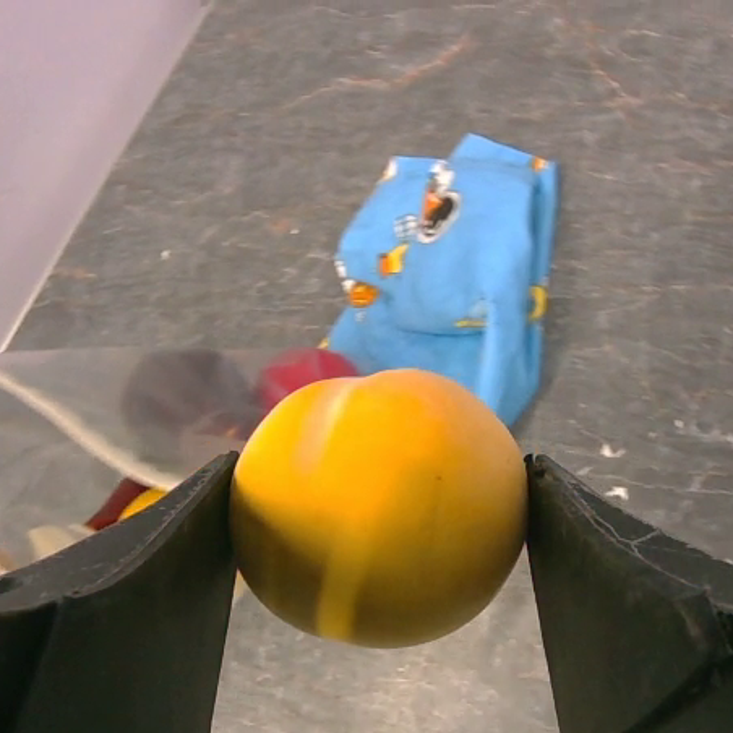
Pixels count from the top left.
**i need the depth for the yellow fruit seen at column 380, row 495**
about 11.2 cm

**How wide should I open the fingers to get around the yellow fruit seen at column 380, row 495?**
about 5.9 cm

